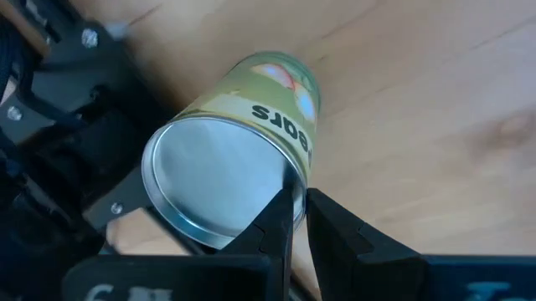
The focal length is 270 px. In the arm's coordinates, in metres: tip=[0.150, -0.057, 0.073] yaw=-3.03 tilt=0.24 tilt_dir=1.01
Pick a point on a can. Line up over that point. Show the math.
Can: pixel (239, 146)
Spot straight below the gripper: (305, 109)
Error right in the picture ≈ -0.023 m
Error up in the picture ≈ 0.021 m, after correcting for the viewing angle (in raw pixels, the point is below the landing spot)
Picture right, in the arm's axes = (cos(yaw), sin(yaw)) = (cos(-3.03), sin(-3.03)) = (-0.994, -0.111)
Picture up, in the arm's axes = (-sin(yaw), cos(yaw)) = (0.111, -0.994)
Move = error right · picture right + error up · picture up = -0.023 · (-0.994, -0.111) + 0.021 · (0.111, -0.994) = (0.025, -0.018) m
New position = tip + move = (0.150, -0.057) + (0.025, -0.018) = (0.175, -0.075) m
Length of the move = √(0.025² + (-0.018)²) = 0.031 m
Lined up before moving (within 0.02 m)? 0.031 ≥ 0.02, so no
